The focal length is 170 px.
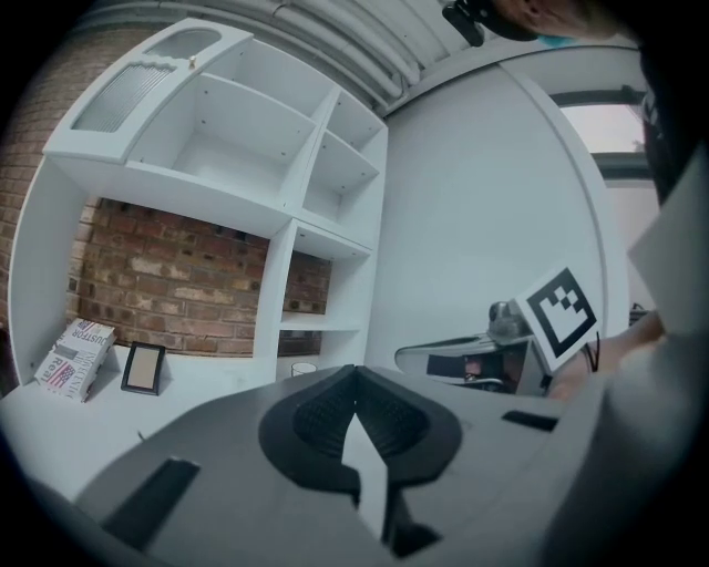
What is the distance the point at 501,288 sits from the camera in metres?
0.532

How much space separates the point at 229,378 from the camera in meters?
0.432

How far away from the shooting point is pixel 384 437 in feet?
0.225

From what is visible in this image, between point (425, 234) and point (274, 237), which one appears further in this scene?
point (425, 234)

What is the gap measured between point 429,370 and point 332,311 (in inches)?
21.37

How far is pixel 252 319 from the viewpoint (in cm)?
57.5

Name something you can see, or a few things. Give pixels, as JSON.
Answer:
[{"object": "cup", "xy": [301, 369]}]

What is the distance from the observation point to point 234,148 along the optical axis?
432 mm

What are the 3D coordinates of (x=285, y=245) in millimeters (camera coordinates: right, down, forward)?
(-163, -90, 373)

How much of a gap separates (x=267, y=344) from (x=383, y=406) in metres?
0.380

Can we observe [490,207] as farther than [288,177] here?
Yes

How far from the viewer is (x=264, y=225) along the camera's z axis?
0.430 meters

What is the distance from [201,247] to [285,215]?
1.236ft

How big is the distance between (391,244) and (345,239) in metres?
0.541

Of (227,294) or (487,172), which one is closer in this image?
(227,294)

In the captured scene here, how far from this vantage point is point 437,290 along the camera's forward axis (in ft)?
2.365

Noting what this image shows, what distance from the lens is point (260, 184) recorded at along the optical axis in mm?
515

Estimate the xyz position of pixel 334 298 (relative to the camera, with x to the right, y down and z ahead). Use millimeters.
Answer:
(-82, 61, 662)
